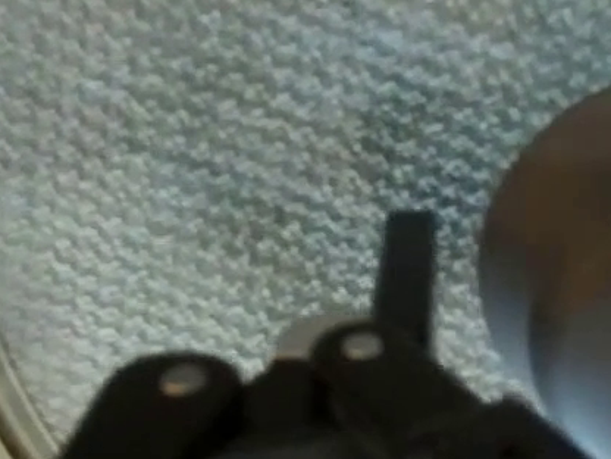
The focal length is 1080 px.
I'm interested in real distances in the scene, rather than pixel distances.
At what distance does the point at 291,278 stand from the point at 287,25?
0.155ft

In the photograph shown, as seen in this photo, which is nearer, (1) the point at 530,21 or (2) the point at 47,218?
(1) the point at 530,21

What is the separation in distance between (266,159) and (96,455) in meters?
0.09

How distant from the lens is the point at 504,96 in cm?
18.1

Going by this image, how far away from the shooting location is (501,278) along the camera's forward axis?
0.16 m

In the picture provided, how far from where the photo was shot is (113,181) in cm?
19.8

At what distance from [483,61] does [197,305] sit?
2.76 inches

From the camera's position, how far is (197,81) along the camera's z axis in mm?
188

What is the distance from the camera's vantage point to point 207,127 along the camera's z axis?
0.627 ft

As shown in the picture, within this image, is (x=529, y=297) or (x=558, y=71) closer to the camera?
(x=529, y=297)

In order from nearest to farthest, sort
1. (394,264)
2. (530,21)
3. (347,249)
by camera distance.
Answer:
(394,264) < (530,21) < (347,249)

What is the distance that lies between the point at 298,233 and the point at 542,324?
6.4cm

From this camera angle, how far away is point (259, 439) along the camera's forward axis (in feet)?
0.38

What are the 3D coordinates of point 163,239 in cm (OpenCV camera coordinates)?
(-2.5, 0.1, 20.1)

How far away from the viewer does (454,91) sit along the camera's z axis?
0.598 feet

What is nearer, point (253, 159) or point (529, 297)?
point (529, 297)

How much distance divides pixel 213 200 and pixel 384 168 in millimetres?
31

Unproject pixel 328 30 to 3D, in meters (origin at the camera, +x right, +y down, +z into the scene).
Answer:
(0.004, -0.034, 0.181)

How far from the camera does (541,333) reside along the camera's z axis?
145mm

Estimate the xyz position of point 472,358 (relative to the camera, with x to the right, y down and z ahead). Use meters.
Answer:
(0.032, 0.024, 0.203)

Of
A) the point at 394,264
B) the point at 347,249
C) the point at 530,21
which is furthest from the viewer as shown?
the point at 347,249

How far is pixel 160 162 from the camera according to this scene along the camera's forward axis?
19.5 cm

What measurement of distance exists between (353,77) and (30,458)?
0.328 ft
